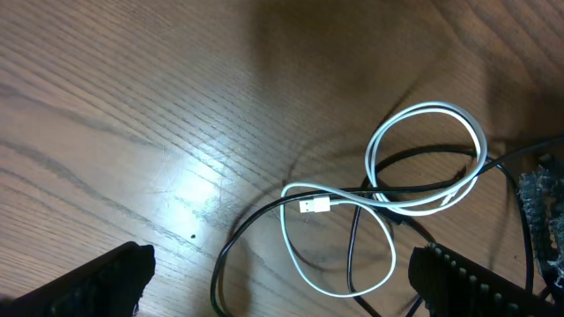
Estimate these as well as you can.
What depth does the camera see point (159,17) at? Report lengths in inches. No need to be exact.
~8 inches

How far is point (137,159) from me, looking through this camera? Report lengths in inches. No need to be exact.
~9 inches

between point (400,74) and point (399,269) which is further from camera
point (399,269)

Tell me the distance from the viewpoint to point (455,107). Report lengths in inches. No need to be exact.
~9 inches

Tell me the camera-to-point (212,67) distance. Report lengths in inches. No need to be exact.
~8 inches

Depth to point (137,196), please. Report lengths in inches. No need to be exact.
~9 inches

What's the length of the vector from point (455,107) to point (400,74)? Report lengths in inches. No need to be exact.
~2 inches

